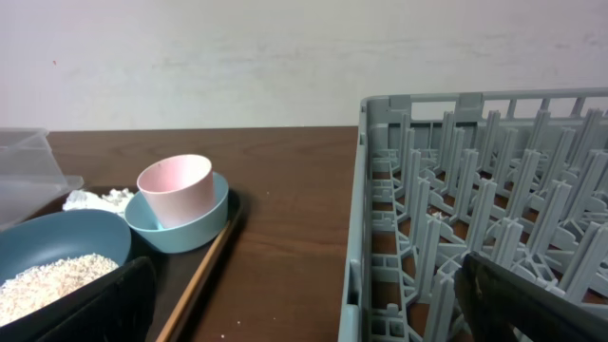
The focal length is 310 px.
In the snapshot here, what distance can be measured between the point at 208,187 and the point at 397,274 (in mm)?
202

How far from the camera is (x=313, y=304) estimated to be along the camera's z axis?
27.6cm

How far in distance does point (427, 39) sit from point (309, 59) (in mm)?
205

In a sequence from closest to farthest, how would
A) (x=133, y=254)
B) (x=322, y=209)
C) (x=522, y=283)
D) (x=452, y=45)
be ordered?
(x=522, y=283), (x=133, y=254), (x=322, y=209), (x=452, y=45)

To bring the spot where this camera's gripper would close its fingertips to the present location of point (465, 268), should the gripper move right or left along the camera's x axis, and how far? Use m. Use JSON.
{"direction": "right", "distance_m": 0.047}

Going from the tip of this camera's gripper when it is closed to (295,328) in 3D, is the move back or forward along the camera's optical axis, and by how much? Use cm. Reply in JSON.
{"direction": "forward", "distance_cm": 16.3}

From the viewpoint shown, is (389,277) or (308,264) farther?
(308,264)

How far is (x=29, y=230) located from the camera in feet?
1.107

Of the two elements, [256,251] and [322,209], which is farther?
[322,209]

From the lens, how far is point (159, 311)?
0.280 m

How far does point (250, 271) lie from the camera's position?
31.6cm

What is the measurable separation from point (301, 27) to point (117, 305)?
547 millimetres

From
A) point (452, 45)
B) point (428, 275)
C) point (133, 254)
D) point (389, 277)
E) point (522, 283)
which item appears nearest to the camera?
point (522, 283)

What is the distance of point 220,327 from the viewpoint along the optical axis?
0.868ft

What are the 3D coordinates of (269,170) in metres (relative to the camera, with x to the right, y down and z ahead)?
(-0.051, 0.001, 0.493)

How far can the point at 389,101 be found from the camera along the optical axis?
44.6cm

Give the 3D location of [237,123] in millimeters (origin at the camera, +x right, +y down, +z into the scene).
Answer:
(-136, -99, 664)

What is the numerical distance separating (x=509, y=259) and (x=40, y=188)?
596 mm

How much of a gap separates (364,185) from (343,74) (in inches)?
14.26

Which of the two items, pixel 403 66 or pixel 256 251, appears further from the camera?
pixel 403 66

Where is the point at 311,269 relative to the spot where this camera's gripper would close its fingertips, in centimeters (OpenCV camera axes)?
(1.0, 6.6, 21.6)

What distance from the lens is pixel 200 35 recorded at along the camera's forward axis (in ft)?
1.922

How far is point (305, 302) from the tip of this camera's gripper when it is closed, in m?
0.203

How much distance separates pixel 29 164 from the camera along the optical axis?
1.436 ft

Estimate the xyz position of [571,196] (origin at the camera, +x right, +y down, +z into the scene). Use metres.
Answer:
(0.276, 0.027, 0.311)

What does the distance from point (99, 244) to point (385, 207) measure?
0.330 m

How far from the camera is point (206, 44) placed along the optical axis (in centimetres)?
59.2
